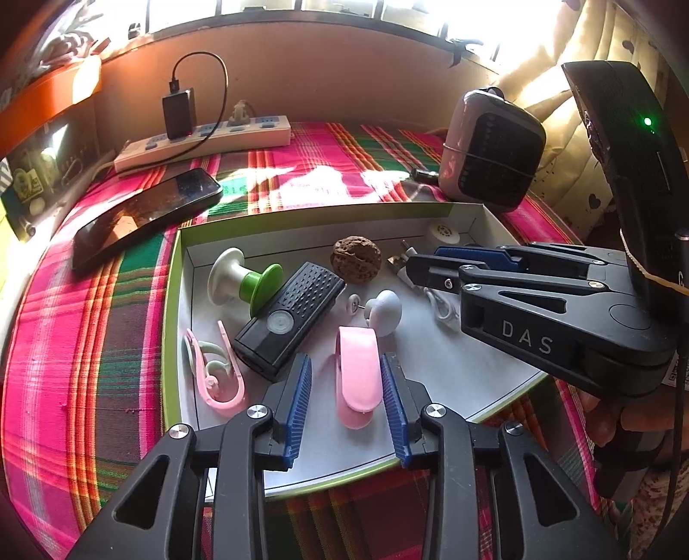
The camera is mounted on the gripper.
**Estimate the distance that separates the spot at pixel <358, 99> and the spot at pixel <240, 427>. Report lengths in mm. No need to be exact.**
Just about 524 mm.

**Distance of the spot at pixel <240, 427> from the lens? Report lengths in mm. No need to be exact.**
About 71 mm from the camera.

**How far into the scene is the spot at pixel <163, 280>, counting from the camera? Report lengths in mm. No need to be exact.**
I'd say 154 mm.

**the depth at the spot at pixel <345, 136>? Report lengths in mm. No need to be exact.**
I'd say 357 mm.

**Camera-wise, the spot at pixel <193, 374> or the spot at pixel <358, 99>, which is closer?**
The spot at pixel <193, 374> is nearer the lens.

**Distance, the spot at pixel <338, 372> to the spot at pixel <163, 280>? Report lengths in mm. No need to be exact.**
The distance is about 136 mm.

**Find the depth of the spot at pixel <522, 271>. Report lengths in mm. No need to be exact.**
126 mm, roughly.

**Is it more than 80 mm from the camera to the spot at pixel <338, 372>? Write 1 for yes and 0 for no.**
1

